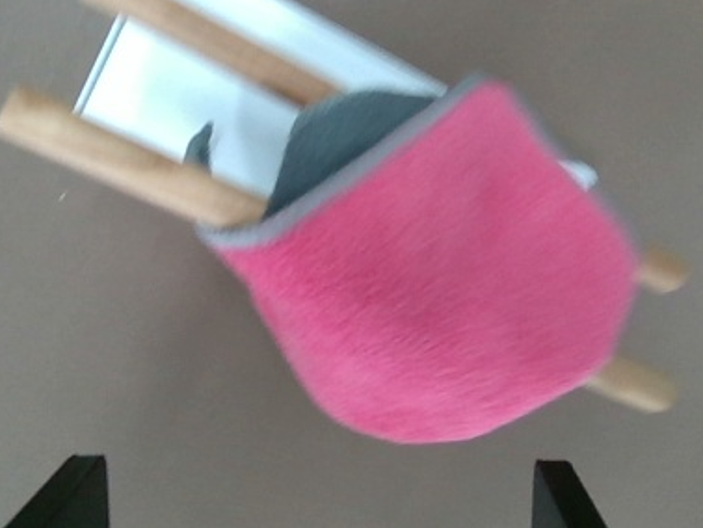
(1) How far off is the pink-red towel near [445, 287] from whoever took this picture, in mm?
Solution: Roughly 194 mm.
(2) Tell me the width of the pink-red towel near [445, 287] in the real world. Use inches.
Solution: 4.0 in wide.
